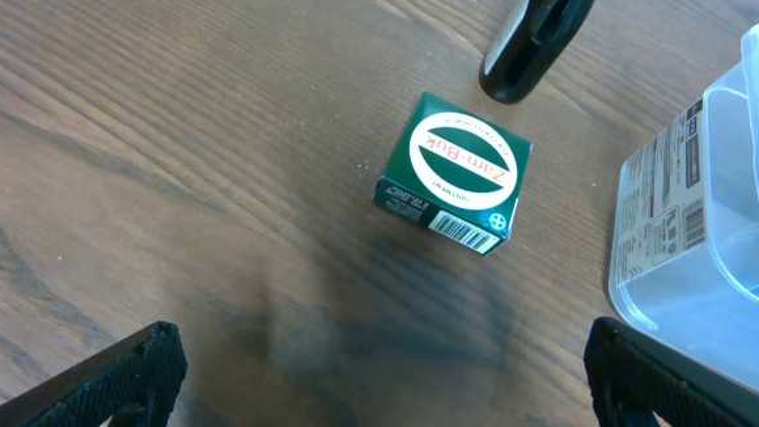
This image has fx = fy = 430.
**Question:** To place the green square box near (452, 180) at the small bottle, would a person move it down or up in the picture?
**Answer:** up

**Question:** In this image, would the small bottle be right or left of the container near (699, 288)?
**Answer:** left

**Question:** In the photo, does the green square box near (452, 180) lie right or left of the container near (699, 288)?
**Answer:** left

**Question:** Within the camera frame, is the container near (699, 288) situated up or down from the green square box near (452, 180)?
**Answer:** down

